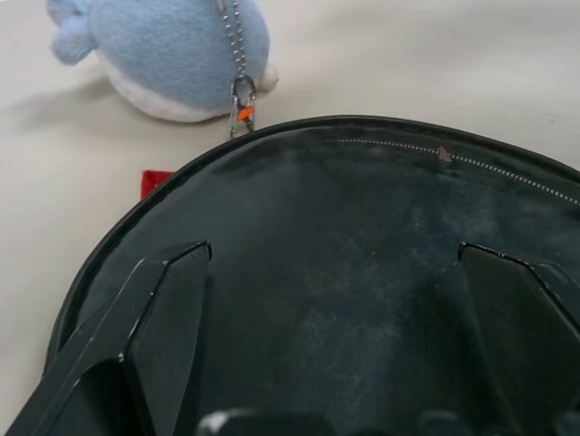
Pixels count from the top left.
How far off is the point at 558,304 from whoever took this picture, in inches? The depth is 2.6 inches.
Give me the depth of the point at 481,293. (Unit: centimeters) About 9.2 centimeters from the camera.
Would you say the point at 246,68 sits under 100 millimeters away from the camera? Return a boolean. False
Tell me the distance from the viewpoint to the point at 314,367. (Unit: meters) Looks like 0.097 meters.
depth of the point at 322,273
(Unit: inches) Roughly 4.5 inches.
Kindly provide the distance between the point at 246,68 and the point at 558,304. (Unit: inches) 6.6 inches or so.
